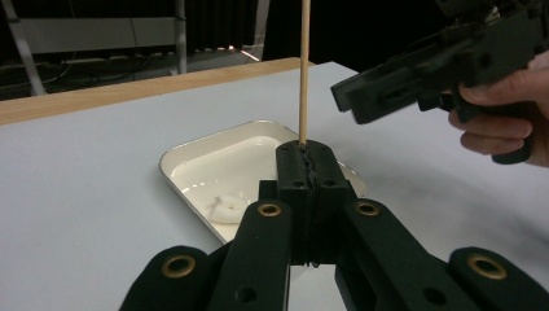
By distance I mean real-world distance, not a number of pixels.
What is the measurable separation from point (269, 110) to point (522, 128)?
0.888 feet

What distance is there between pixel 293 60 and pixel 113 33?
4.192ft

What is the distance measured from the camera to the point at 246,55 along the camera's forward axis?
2452 mm

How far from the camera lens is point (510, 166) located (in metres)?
0.38

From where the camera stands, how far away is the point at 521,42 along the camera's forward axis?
162mm

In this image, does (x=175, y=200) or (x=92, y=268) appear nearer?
(x=92, y=268)

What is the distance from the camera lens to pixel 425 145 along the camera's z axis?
0.39 m

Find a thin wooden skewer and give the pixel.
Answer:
(302, 71)

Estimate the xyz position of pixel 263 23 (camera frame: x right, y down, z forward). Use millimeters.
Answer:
(-101, -1196, 2541)

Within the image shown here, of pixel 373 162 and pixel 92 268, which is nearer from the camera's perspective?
pixel 92 268

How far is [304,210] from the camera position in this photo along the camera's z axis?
7.8cm

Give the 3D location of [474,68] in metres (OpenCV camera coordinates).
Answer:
(0.112, -0.049, 0.156)

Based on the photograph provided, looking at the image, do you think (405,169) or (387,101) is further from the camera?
(405,169)

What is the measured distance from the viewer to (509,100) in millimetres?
184

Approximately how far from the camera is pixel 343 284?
75 millimetres

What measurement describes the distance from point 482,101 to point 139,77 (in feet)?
6.36

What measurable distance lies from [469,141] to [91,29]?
1.70 metres

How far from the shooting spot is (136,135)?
0.30 metres
